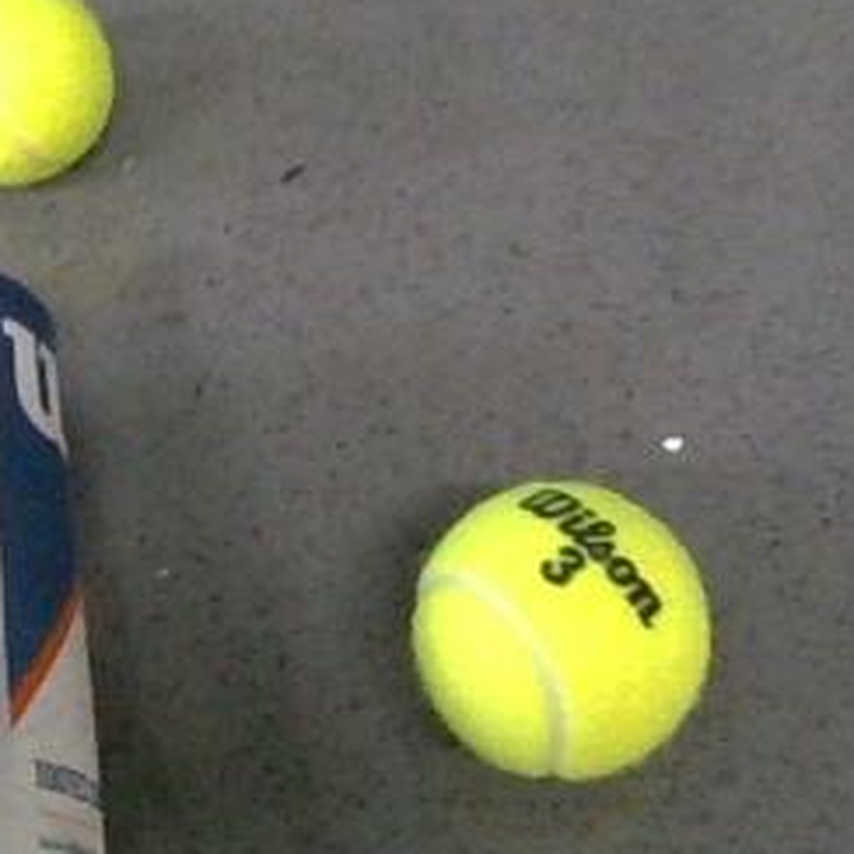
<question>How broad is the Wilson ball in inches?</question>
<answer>approx. 2.7 inches</answer>
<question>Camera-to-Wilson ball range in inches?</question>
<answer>approx. 11.6 inches</answer>
